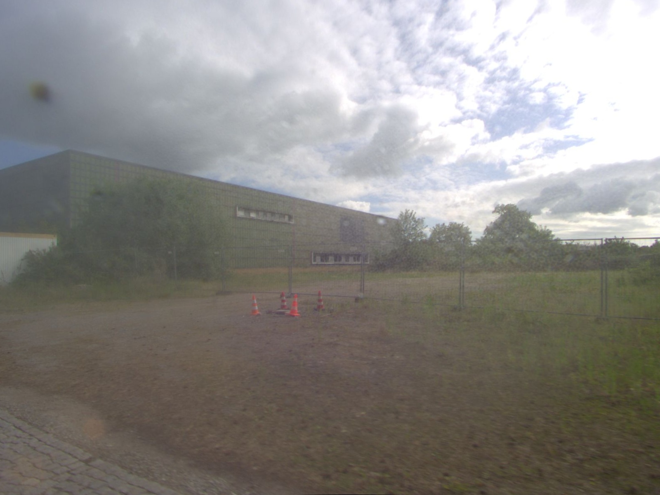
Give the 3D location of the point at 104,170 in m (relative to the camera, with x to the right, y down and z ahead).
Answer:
(-19.93, -6.58, 37.05)

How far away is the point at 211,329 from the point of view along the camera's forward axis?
29.6 ft

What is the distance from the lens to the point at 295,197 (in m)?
59.0

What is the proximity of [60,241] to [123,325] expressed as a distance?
49.3 feet

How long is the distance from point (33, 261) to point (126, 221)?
5.06 metres

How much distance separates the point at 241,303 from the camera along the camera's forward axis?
13.7m

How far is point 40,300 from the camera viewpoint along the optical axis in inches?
630

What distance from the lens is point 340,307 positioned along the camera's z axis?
35.7 feet

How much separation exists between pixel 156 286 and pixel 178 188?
881 cm

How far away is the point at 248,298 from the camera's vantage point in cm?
1531

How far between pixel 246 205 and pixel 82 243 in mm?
28778

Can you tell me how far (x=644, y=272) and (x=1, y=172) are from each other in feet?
189

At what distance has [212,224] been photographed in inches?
1062

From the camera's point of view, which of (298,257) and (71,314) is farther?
(298,257)

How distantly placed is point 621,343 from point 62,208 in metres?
40.3

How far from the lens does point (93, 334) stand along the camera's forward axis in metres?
8.60

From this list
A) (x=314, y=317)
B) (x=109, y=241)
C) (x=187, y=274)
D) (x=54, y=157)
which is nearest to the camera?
(x=314, y=317)

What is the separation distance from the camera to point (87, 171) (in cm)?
3578

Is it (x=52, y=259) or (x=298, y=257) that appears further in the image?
(x=298, y=257)

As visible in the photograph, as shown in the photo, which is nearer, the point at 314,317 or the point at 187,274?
the point at 314,317

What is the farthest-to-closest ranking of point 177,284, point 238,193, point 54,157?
point 238,193 > point 54,157 > point 177,284

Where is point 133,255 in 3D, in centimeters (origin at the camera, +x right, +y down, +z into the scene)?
(-1239, 51, 2616)

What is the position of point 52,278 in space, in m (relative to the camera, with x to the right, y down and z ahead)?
(-13.41, 1.47, 20.24)
